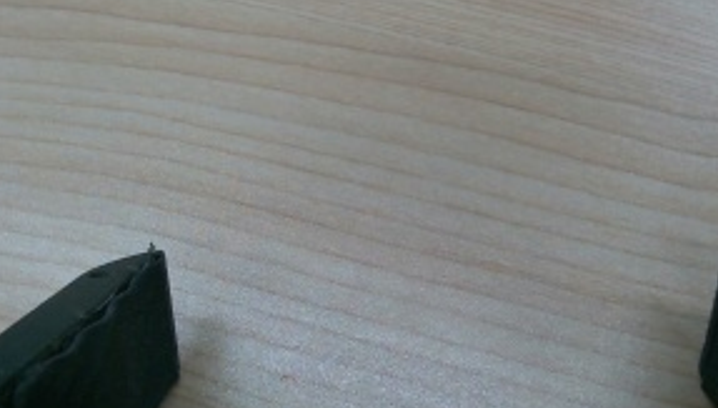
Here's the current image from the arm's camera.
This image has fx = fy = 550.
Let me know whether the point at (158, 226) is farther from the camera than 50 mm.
Yes.
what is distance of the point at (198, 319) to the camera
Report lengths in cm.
About 10 cm from the camera.
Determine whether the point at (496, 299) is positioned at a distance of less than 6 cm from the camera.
No.
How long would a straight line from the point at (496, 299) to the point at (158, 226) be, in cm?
That's roughly 7 cm.
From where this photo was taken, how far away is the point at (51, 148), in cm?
Its depth is about 12 cm.
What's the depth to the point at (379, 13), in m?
It's about 0.14 m away.
